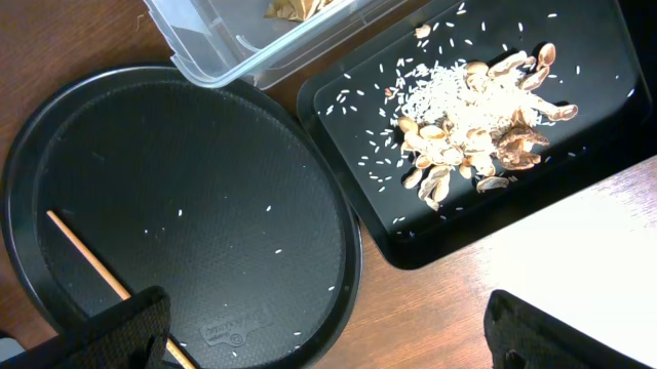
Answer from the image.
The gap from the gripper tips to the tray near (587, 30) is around 0.32 m.
